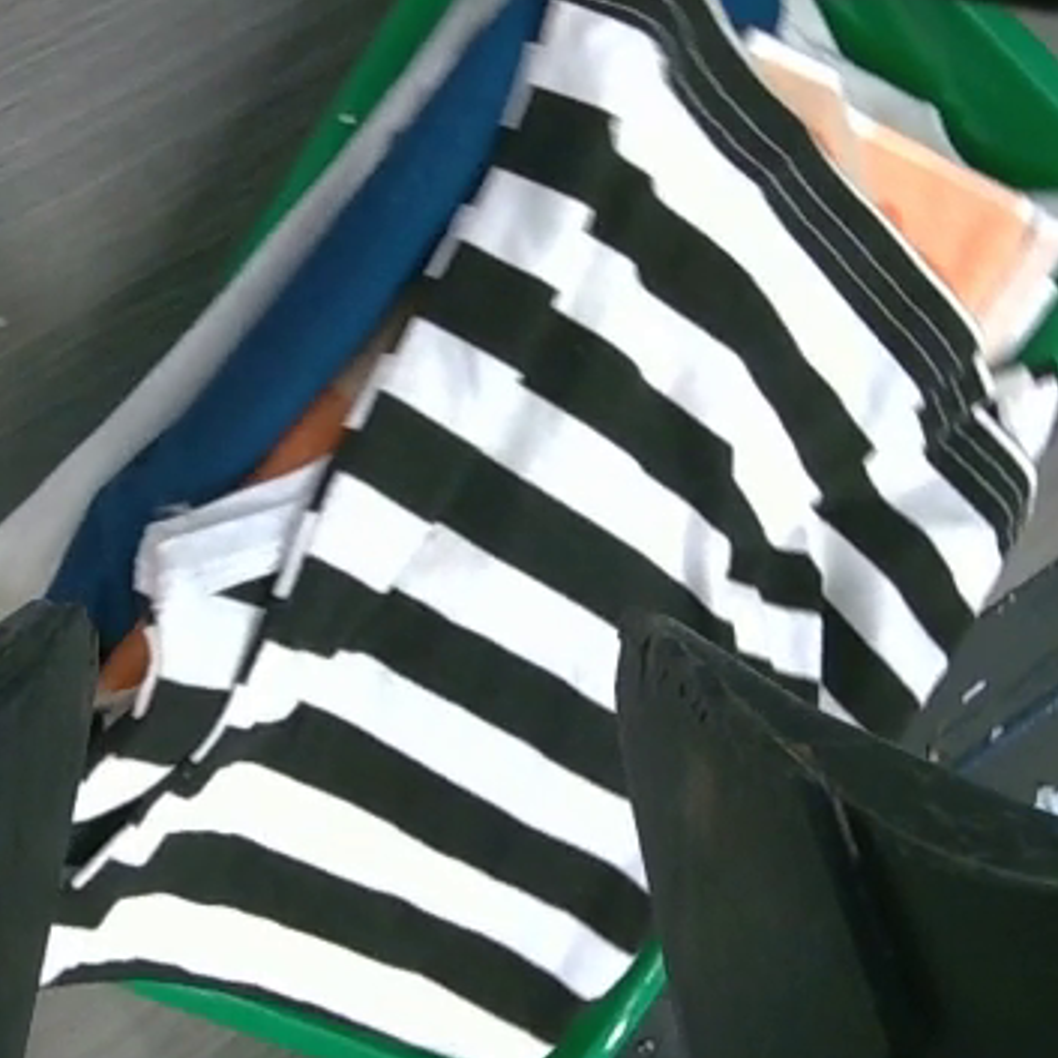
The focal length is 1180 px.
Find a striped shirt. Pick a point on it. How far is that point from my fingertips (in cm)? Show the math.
Where the fingertips would meet: at (350, 624), depth ≈ 14.9 cm
Striped shirt: at (675, 415), depth ≈ 28.8 cm
Ahead = object depth − fingertip depth = 28.8 − 14.9 = 13.9 cm
Right of the fingertips ≈ 7.6 cm
Down from the fingertips ≈ -3.4 cm
Distance = √(ahead² + right² + down²) = √(13.9² + 7.6² + (-3.4)²) = 16.2 cm
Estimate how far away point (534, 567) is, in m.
0.286
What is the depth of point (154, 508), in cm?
24.4
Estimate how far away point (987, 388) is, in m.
0.329
